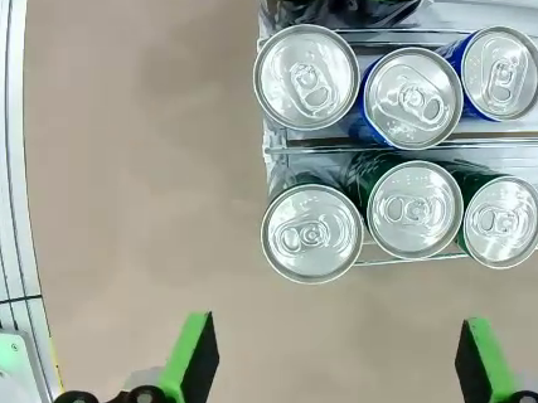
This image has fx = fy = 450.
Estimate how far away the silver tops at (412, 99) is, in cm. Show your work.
Real size ≈ 5.1 cm
Edge pixels: (412, 48), (412, 149)
Size in the image = 149 − 48 = 101 px
Distance = focal length × real size / size in the image = 450 × 5.1 / 101 = 22.7 cm
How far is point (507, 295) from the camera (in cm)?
39.6
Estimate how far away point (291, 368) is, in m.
0.39
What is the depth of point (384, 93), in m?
0.22
